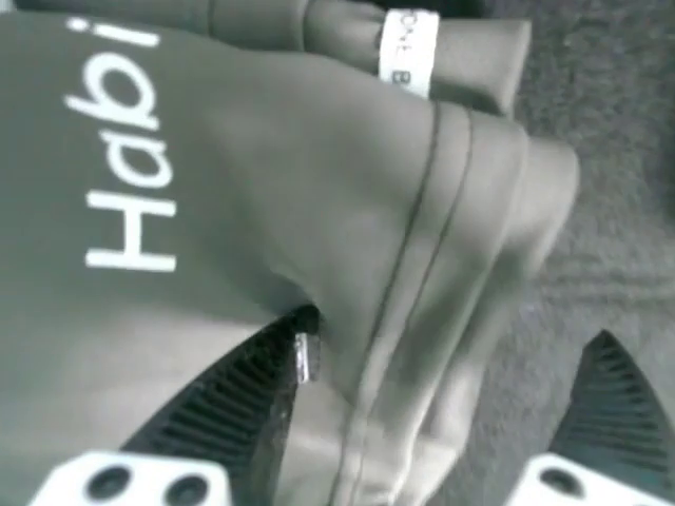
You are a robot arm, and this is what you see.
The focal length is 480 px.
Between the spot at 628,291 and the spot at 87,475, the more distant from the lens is the spot at 628,291.
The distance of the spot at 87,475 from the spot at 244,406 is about 30 millimetres.
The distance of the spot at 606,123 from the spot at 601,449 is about 84 millimetres.
